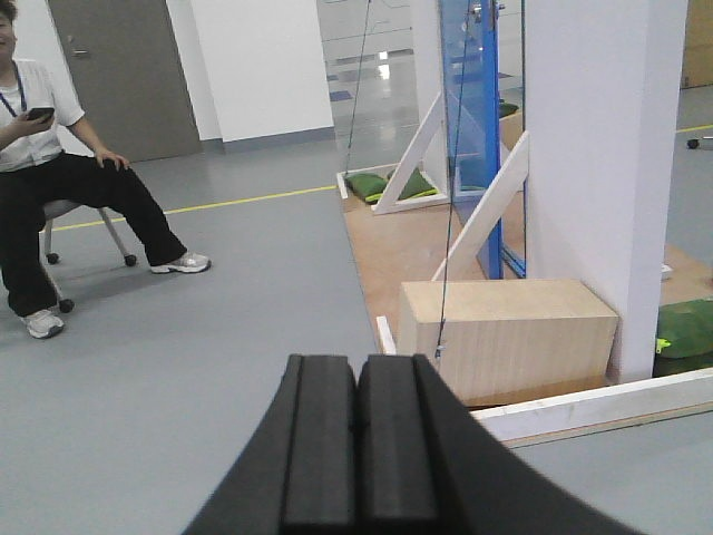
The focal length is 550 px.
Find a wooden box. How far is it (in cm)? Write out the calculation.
Location: (507, 336)
Edges: (505, 280), (508, 403)
Size in pixels = √((508 - 505)² + (403 - 280)²) = 123 px
Actual size ≈ 30.6 cm
Depth = focal length × actual size / size in pixels = 550 × 30.6 / 123 = 136.8 cm
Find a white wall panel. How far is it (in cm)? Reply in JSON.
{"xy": [602, 167], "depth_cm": 129.6}
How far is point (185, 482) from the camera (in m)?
1.35
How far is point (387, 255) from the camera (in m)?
2.38
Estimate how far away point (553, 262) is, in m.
1.65
